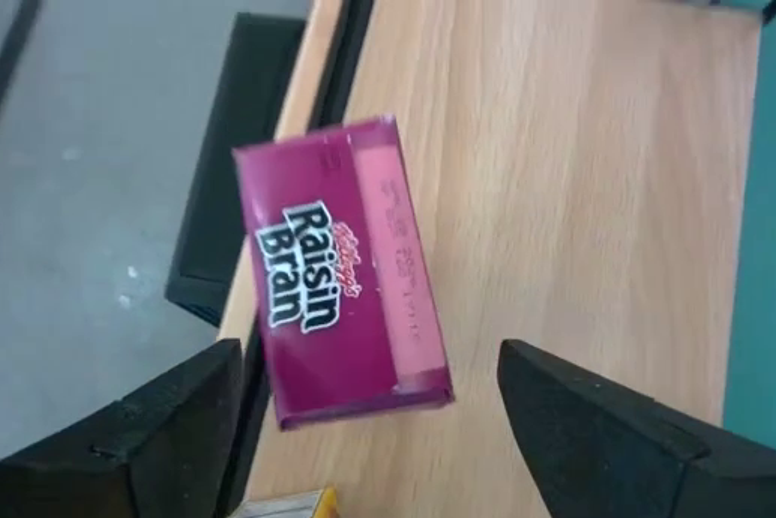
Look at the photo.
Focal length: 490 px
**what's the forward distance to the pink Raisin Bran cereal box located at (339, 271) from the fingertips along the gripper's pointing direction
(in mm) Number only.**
13

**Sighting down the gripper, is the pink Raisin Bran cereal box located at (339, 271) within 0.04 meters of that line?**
Yes

